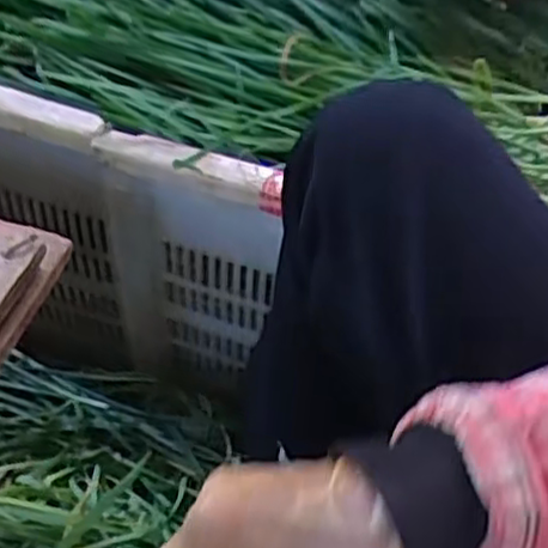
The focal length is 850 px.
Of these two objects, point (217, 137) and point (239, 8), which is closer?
point (217, 137)

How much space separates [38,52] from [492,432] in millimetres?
498

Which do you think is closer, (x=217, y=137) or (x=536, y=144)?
(x=217, y=137)

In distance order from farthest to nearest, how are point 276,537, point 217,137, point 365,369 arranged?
point 217,137 → point 365,369 → point 276,537

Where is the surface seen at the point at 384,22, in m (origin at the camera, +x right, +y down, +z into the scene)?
(0.096, -0.217, 0.779)

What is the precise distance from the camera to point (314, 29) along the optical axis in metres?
0.728

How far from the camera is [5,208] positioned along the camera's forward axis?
73.2 centimetres

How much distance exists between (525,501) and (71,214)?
1.656ft

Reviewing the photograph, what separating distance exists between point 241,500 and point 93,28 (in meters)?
0.474

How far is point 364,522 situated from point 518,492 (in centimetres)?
5.3

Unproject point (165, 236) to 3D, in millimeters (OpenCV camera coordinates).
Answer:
(-86, -28, 680)

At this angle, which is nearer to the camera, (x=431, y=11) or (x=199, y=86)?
(x=199, y=86)

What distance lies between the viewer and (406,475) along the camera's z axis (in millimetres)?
301

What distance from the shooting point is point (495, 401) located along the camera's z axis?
1.031ft

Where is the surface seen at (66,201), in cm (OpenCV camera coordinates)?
(-16.7, -5.6, 69.3)

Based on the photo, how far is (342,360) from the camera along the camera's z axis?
52.4cm

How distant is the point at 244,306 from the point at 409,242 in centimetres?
25.5

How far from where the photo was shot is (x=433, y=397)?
33.5 cm

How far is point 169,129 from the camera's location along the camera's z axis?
2.017 feet

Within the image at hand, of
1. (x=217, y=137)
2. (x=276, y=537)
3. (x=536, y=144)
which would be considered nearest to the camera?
(x=276, y=537)

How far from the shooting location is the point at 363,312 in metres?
0.500

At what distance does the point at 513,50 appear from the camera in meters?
0.809

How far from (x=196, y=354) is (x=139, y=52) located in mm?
274
